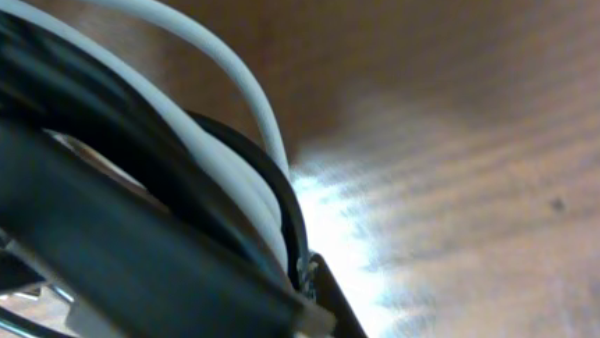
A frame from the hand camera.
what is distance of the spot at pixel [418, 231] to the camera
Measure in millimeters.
Roughly 135 millimeters.
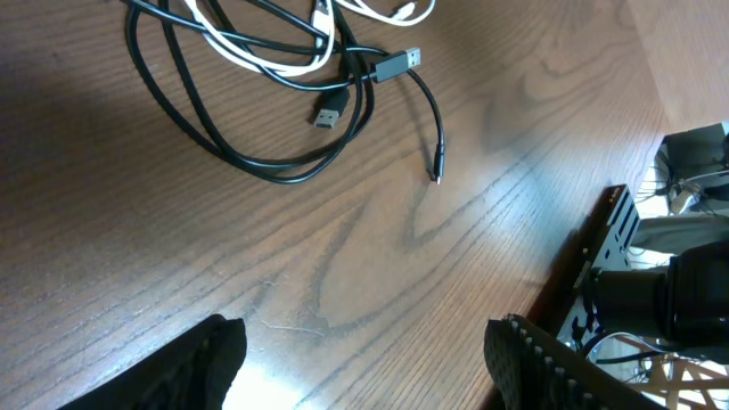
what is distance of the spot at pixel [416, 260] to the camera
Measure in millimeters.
Roughly 283 millimeters.
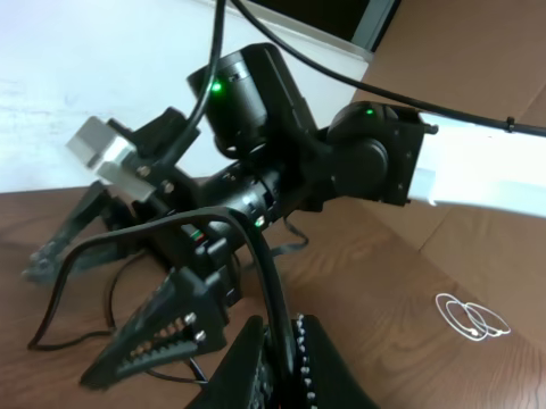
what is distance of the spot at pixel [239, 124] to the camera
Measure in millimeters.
Roughly 258 millimeters.
